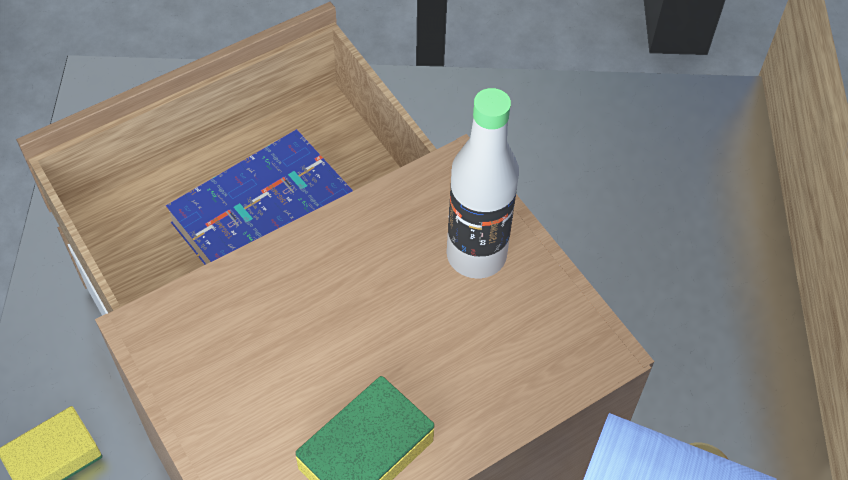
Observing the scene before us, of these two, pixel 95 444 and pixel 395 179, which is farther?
pixel 95 444

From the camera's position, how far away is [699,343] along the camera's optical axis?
4.695ft

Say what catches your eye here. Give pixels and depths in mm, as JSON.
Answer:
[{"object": "sponge", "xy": [368, 438], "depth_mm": 1001}]

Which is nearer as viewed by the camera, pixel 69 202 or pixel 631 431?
pixel 631 431

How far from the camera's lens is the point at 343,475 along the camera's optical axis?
3.222ft

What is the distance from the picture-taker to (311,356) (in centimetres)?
108.3

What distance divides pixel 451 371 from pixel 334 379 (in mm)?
108

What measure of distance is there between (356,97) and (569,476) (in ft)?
1.683

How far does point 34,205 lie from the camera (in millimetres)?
1525

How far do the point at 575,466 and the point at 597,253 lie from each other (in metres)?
0.379

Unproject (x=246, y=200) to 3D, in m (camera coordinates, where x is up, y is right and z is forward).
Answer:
(0.044, -0.199, 1.304)

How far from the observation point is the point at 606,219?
1529mm

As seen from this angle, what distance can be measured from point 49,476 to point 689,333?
0.774 m

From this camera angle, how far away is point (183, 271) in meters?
1.292

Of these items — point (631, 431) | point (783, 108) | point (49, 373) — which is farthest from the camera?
point (783, 108)

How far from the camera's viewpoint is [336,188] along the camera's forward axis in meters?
1.315

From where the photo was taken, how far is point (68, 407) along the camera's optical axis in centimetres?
133.3

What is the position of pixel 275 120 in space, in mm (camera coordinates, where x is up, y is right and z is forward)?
(145, -180, 1410)
